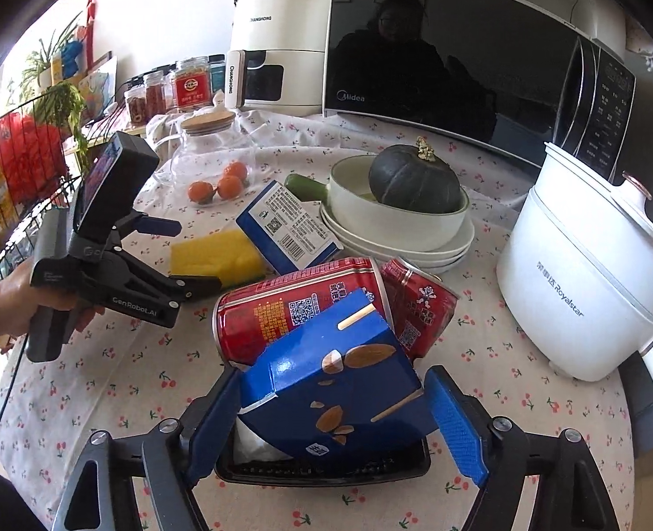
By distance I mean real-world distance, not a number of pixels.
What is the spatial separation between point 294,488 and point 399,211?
216mm

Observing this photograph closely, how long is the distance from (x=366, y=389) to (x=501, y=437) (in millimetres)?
54

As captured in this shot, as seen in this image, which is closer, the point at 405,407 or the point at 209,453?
the point at 209,453

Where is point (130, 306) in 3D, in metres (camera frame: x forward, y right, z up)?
(0.146, -0.131, -0.023)

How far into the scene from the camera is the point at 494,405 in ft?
0.541

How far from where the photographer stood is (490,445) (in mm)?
55

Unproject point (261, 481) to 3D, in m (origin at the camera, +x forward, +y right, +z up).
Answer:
(0.099, -0.033, -0.103)

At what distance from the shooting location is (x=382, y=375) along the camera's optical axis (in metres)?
0.095

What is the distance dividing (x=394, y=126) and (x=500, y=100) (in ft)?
0.548

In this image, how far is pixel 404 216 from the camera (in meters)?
0.218

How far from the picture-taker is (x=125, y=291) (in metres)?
0.141

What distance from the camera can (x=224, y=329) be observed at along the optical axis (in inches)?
4.82

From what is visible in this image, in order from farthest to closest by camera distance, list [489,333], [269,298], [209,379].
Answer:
[489,333]
[209,379]
[269,298]

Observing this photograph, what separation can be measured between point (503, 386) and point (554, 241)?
13.3cm

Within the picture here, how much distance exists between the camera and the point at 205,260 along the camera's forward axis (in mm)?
234

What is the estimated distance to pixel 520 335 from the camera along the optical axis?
0.221 m

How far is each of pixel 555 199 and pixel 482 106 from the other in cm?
18.6

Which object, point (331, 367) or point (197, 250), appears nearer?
point (331, 367)

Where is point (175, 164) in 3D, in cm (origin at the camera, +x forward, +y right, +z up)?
(34.1, -22.2, 15.5)

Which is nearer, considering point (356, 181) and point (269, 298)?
point (269, 298)

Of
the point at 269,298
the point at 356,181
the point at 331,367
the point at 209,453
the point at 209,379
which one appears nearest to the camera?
the point at 209,453

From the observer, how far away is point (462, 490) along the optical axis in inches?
4.54

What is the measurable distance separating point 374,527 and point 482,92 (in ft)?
1.482
